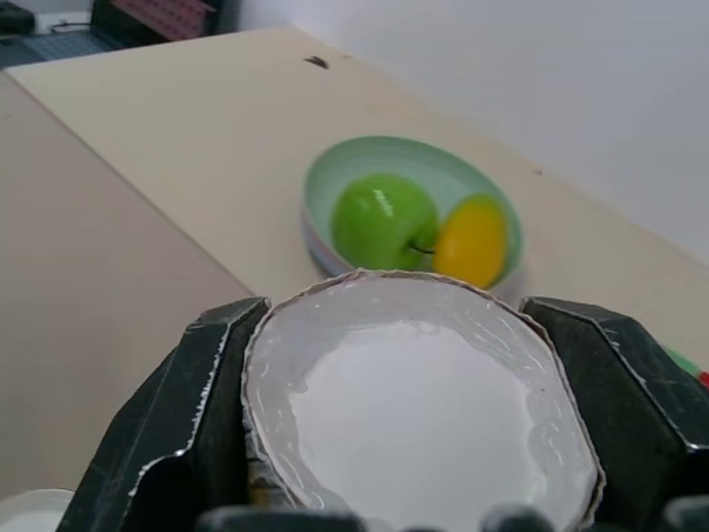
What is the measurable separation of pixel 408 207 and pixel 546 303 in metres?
0.294

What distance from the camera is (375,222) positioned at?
38.3 centimetres

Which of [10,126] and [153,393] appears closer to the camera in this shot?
[153,393]

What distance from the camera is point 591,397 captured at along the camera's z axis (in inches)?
2.95

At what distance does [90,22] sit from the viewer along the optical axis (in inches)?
41.73

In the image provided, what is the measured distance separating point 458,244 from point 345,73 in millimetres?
427

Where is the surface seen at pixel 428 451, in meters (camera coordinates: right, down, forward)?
(0.010, 0.026, 0.075)

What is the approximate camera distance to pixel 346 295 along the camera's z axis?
9.2 cm

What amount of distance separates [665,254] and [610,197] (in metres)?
0.083

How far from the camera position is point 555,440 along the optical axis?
0.073 m

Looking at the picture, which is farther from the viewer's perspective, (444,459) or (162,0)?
(162,0)

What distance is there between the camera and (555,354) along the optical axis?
0.272ft

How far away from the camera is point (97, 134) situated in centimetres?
51.4

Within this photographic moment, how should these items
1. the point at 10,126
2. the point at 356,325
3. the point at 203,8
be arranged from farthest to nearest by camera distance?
the point at 203,8 > the point at 10,126 > the point at 356,325

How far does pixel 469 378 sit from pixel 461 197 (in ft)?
1.440

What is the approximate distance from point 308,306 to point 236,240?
1.205 ft

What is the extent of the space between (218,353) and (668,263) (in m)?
0.588

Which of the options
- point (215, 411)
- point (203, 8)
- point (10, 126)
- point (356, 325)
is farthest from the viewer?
point (203, 8)

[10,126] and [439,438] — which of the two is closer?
[439,438]

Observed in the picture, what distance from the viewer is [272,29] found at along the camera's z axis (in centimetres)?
80.2

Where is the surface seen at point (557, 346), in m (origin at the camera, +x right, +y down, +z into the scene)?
(0.033, 0.013, 0.087)

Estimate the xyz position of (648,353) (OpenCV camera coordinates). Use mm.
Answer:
(38, 11, 69)

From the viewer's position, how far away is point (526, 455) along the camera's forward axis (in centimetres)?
7.3
